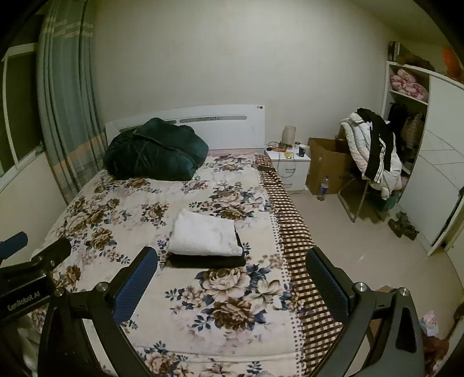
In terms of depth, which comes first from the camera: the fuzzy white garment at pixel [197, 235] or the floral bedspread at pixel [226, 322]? floral bedspread
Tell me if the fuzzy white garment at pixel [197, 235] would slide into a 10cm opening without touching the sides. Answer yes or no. no
